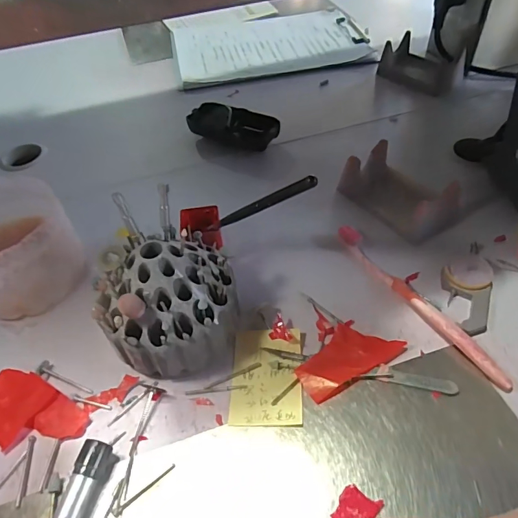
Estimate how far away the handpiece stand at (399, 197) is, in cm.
40.9
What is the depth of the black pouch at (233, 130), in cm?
50.9
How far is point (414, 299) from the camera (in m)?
0.334
